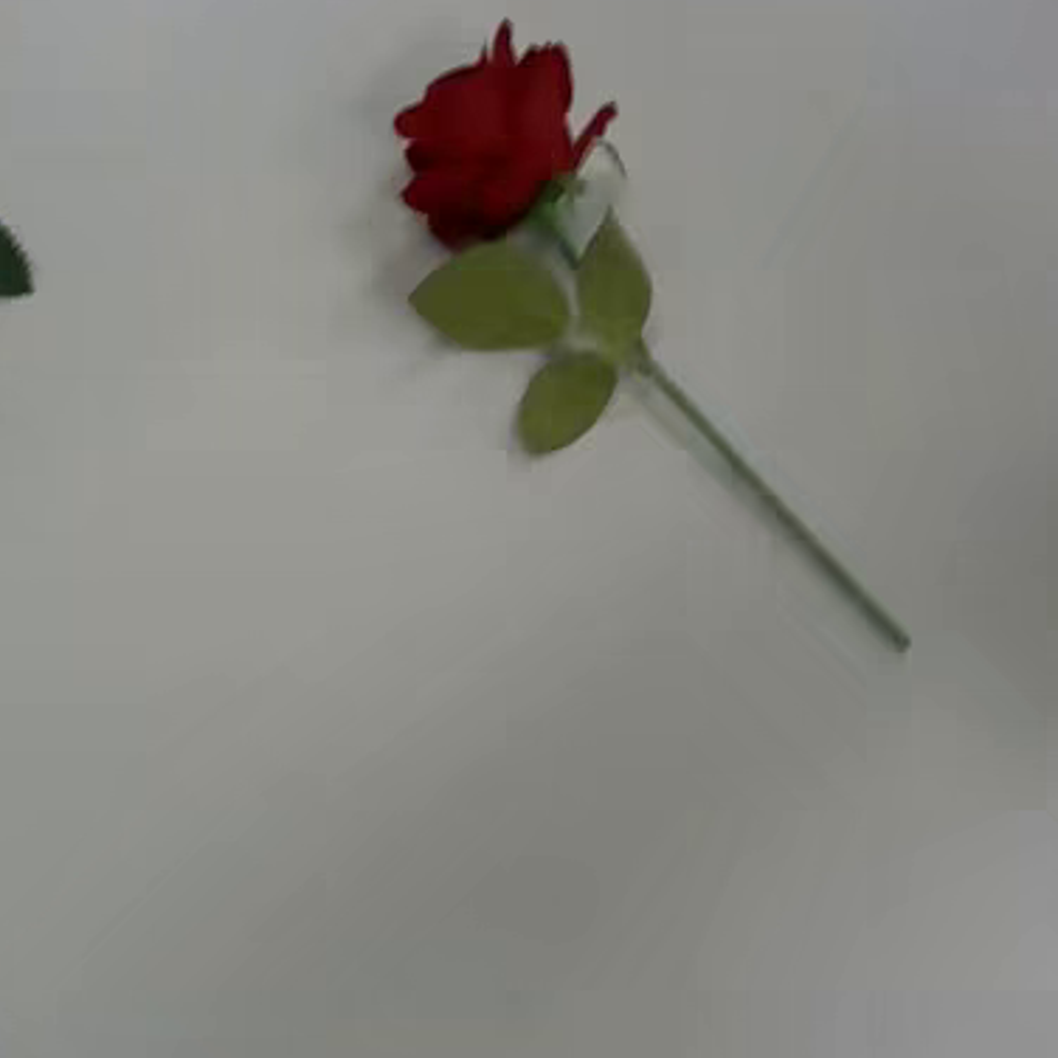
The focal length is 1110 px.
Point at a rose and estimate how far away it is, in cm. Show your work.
Pixel: (496, 133)
Edge pixels: (412, 207), (570, 71)
Size in pixels = sqrt((570 - 412)^2 + (207 - 71)^2) = 208 px
Actual size: about 8.3 cm
Distance from the camera = focal length * actual size / size in pixels = 1110 * 8.3 / 208 = 44.3 cm
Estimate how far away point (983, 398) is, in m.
0.545
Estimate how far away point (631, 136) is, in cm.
51.3
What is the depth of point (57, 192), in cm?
41.9
